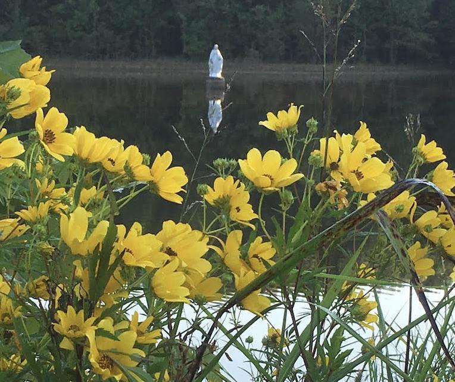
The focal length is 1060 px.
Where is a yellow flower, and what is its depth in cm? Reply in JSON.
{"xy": [269, 170], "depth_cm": 84.6}
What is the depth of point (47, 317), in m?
0.83
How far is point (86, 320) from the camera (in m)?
0.82
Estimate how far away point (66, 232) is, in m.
0.82
